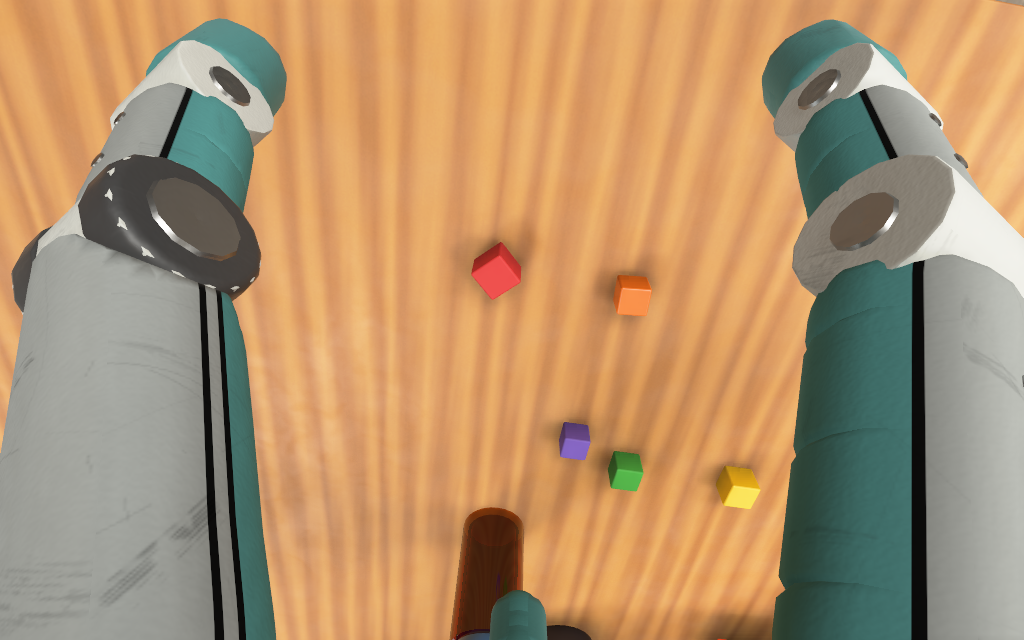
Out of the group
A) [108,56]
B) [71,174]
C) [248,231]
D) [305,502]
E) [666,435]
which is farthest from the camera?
[305,502]

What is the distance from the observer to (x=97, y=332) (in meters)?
0.048

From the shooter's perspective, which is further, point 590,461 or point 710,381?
point 590,461

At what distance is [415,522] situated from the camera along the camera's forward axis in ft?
2.135

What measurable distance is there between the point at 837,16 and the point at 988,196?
19.7 centimetres

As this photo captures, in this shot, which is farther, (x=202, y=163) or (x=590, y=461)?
(x=590, y=461)

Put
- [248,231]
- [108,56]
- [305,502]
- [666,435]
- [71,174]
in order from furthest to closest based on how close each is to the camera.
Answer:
[305,502] → [666,435] → [71,174] → [108,56] → [248,231]

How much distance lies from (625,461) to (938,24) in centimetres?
43.1

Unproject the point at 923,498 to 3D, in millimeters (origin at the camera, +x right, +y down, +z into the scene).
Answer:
(30, 13, 41)

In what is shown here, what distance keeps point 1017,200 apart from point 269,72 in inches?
22.02

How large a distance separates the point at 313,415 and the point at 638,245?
363 mm

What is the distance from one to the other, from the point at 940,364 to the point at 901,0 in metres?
0.453

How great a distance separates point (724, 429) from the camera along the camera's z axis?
1.858 feet

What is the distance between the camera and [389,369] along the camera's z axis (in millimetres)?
541

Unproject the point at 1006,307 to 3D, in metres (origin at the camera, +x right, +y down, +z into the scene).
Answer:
(0.044, -0.001, 0.049)

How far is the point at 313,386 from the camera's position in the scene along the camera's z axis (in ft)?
1.817

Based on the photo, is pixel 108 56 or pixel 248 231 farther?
pixel 108 56

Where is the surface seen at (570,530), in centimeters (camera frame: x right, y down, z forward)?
(6.8, 24.4, 65.0)

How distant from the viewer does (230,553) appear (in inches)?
1.74

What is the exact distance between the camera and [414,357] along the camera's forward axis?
1.748 feet

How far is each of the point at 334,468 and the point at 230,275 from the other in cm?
59.6

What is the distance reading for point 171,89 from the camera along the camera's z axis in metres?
0.075

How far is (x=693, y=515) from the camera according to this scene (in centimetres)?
63.1
